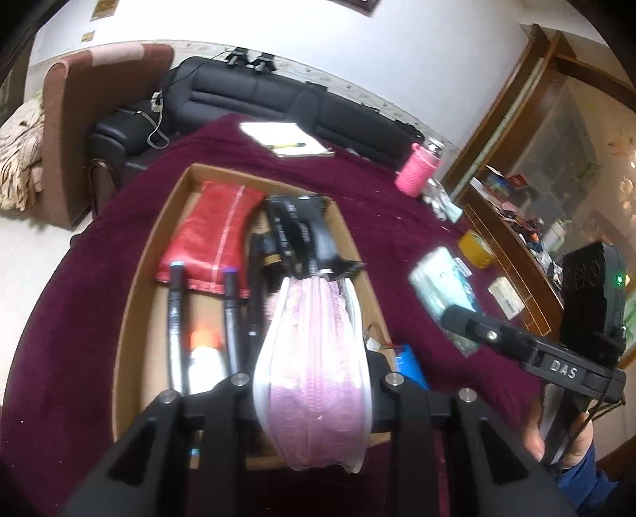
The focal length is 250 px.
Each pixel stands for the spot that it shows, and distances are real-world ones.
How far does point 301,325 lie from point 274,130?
592 millimetres

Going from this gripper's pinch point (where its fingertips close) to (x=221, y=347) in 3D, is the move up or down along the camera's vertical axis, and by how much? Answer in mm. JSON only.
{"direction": "down", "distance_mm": 21}

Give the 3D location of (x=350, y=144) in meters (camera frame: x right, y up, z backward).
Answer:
(0.215, 0.784, -1.406)

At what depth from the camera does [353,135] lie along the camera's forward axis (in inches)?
54.52

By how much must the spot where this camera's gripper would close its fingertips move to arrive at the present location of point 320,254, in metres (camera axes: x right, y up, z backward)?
(0.004, 0.047, -0.106)

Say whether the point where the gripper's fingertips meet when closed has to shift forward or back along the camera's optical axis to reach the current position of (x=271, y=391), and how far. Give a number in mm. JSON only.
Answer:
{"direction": "back", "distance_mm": 67}

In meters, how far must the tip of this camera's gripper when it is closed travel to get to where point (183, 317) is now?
0.100

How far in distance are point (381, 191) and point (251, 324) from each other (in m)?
0.490

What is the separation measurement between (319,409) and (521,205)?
174.1cm

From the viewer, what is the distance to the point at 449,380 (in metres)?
0.251

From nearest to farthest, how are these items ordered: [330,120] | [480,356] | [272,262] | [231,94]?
[272,262] < [480,356] < [231,94] < [330,120]

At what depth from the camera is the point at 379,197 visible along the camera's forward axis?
1.751ft

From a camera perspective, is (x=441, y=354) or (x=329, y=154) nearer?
(x=441, y=354)

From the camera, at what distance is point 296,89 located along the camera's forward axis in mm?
1177

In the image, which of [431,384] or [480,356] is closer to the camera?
[431,384]

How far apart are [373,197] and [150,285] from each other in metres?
0.471

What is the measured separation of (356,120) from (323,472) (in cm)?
164.0

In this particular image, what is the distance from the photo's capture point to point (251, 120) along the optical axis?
0.549m

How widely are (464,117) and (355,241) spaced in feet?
6.438

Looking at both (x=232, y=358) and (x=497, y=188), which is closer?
(x=232, y=358)

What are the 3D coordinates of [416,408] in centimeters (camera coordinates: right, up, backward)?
(3.1, -4.4, -6.2)

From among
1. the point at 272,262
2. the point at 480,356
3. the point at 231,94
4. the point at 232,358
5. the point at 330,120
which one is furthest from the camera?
the point at 330,120

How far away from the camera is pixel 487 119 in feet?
3.952

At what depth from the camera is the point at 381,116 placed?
1.409 meters

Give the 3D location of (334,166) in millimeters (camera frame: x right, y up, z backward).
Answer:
(41, 238, -545)

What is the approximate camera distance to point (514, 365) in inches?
13.23

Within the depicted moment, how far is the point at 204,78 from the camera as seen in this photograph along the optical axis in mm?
990
